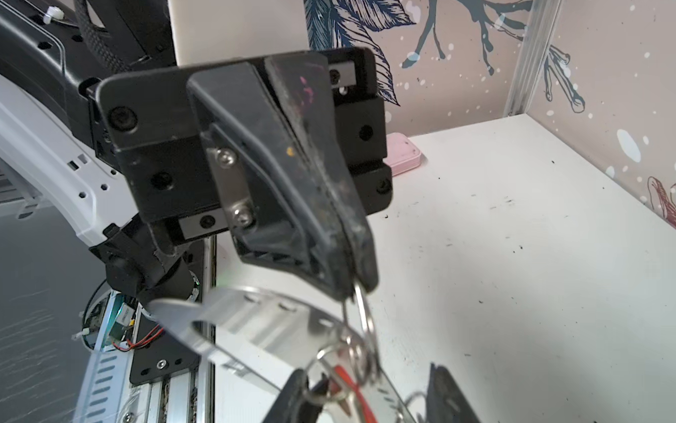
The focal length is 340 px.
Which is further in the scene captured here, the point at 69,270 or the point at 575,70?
the point at 575,70

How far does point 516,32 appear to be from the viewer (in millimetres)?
700

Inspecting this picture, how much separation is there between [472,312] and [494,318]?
29 millimetres

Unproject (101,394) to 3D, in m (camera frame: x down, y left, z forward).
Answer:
(0.186, 0.258, 0.411)

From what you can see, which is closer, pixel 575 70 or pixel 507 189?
pixel 507 189

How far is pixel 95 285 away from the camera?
0.512m

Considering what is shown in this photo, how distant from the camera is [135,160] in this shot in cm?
11.9

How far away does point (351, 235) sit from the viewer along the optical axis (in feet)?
0.218

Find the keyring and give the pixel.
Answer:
(360, 358)

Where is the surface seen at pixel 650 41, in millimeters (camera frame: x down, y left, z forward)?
(-267, -526, 504)

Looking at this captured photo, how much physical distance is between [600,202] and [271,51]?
2.103ft

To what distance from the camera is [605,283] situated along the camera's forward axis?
1.461 feet

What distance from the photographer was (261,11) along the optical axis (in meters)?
0.122

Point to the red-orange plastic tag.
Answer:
(367, 419)

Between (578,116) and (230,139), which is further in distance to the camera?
(578,116)

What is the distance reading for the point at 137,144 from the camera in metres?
0.113

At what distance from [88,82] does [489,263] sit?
48.6cm

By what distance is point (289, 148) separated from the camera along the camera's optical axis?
0.269 ft

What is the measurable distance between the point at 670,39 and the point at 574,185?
0.839ft
